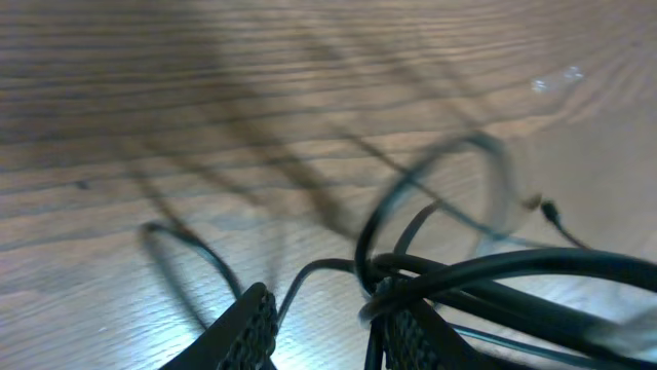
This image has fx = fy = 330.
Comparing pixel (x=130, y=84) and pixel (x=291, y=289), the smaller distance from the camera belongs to pixel (x=130, y=84).
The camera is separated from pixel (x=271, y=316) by 0.072 m.
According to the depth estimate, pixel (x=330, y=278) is 0.214 m from the camera.
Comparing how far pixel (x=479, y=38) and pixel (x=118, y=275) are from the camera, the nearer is pixel (x=118, y=275).
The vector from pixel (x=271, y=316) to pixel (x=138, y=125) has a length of 0.143 m.
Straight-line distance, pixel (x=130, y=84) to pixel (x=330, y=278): 0.157 m.
